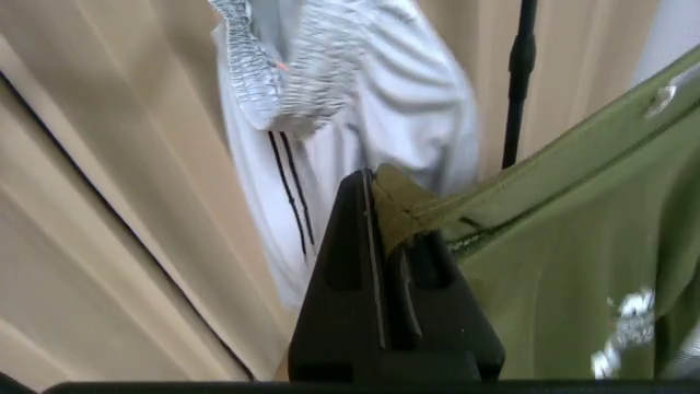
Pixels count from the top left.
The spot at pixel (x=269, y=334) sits 951 mm from the camera.
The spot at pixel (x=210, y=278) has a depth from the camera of 762 mm.
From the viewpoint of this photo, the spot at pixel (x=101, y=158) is 538 mm away.
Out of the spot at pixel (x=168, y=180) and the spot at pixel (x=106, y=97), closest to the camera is the spot at pixel (x=106, y=97).
